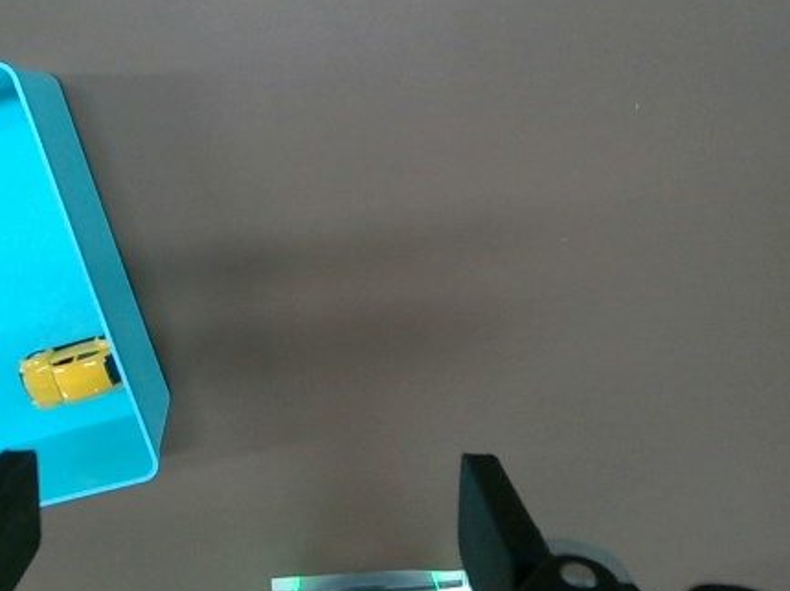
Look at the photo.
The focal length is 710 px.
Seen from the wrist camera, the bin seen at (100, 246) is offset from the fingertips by 0.144 metres to the left.
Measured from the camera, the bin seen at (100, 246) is 0.553 metres away.
